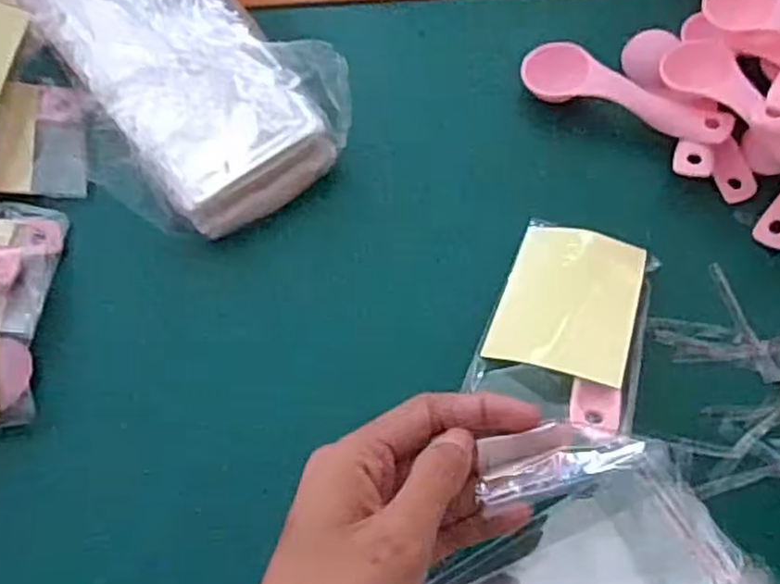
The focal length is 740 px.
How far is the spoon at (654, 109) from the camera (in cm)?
38.7
